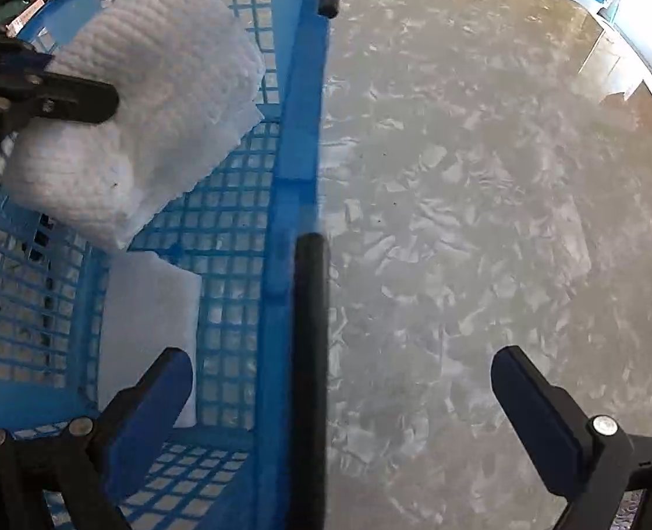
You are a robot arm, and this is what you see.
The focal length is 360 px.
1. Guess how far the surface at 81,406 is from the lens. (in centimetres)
17.3
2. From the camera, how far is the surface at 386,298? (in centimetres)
21.0
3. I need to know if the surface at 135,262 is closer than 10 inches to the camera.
Yes.
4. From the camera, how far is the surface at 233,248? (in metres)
0.214
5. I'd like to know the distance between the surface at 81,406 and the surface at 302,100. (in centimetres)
21.6
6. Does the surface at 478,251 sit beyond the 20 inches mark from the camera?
No.
